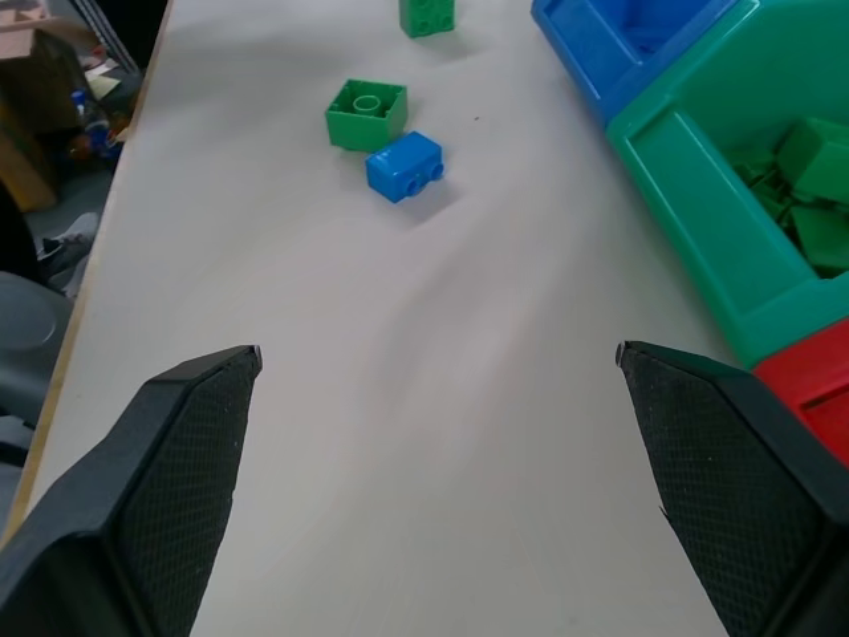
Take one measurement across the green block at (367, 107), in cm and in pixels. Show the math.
Real size ≈ 3.5 cm
Endpoints: (361, 150), (371, 83)
Size in the image = √((371 − 361)² + (150 − 83)²) = 68 px
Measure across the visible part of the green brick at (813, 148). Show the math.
Real size ≈ 3.3 cm
Endpoints: (813, 118), (813, 195)
Size in the image = 195 − 118 = 77 px
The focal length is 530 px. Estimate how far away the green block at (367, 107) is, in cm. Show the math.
Depth = focal length × real size / size in the image = 530 × 3.5 / 68 = 27.3 cm
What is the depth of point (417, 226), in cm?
24.0
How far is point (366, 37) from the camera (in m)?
0.346
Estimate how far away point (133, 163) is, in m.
0.276
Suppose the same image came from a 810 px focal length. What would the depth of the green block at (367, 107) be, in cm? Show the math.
Depth = focal length × real size / size in the image = 810 × 3.5 / 68 = 41.7 cm
